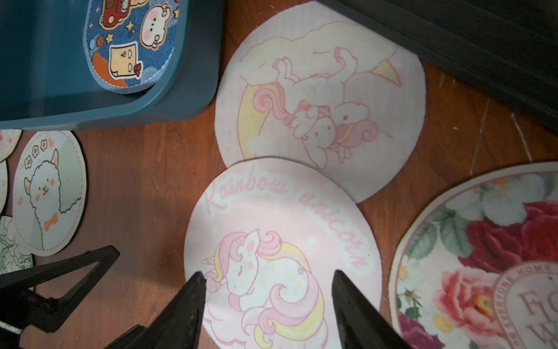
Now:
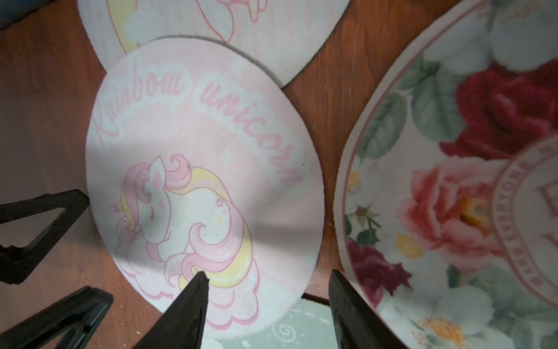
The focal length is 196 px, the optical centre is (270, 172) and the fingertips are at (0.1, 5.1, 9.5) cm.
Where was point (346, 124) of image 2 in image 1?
[398, 233]
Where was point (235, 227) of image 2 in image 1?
[311, 292]
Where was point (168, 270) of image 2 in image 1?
[245, 320]
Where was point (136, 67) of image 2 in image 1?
[253, 170]
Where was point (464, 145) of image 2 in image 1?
[473, 261]
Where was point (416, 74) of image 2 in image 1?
[442, 214]
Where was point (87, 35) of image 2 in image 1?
[216, 141]
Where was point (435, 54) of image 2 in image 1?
[452, 206]
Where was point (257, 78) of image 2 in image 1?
[341, 196]
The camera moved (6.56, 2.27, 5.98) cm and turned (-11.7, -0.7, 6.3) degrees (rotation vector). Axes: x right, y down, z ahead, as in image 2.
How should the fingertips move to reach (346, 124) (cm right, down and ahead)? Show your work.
In image 1: (398, 233)
Lens distortion: small
Without the rotation = (398, 233) rotated by (11.7, 0.7, -6.3) degrees = (401, 178)
Parallax in x = 401 − 346 = 55 px
Pixels from centre = 401 − 270 = 131 px
Depth = (focal length × move right − pixels from centre × move ahead) ÷ parallax = (196 × 6.56 − 131 × 5.98) ÷ 55 = (1285.76 − 783.38) ÷ 55 = 502.38 ÷ 55 = 9.1 cm
Right of the camera ≈ 3.6 cm
Down from the camera ≈ -2.1 cm
From the fingertips = (right, down, depth) − fingertips = (3.6, -2.1, 9.1) − (0.1, 5.1, 9.5) = (3.5, -7.2, -0.4) cm
If I closed now, would that point be between the fingertips? no
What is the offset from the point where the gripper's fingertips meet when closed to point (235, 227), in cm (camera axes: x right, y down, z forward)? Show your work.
In image 1: (311, 292)
Lens distortion: small
Without the rotation = (311, 292) rotated by (11.7, 0.7, -6.3) degrees = (319, 238)
Parallax in x = 319 − 235 = 84 px
Pixels from centre = 319 − 270 = 49 px
Depth = (focal length × move right − pixels from centre × move ahead) ÷ parallax = (196 × 6.56 − 49 × 5.98) ÷ 84 = (1285.76 − 293.02) ÷ 84 = 992.74 ÷ 84 = 11.8 cm
Right of the camera = (x − centre x) × depth ÷ focal length = (235 − 270) × 11.8 ÷ 196 = -2.1 cm
Down from the camera = (y − centre y) × depth ÷ focal length = (227 − 172) × 11.8 ÷ 196 = 3.3 cm
From the fingertips = (right, down, depth) − fingertips = (-2.1, 3.3, 11.8) − (0.1, 5.1, 9.5) = (-2.2, -1.8, 2.3) cm
If I closed now, would that point be between the fingertips? no
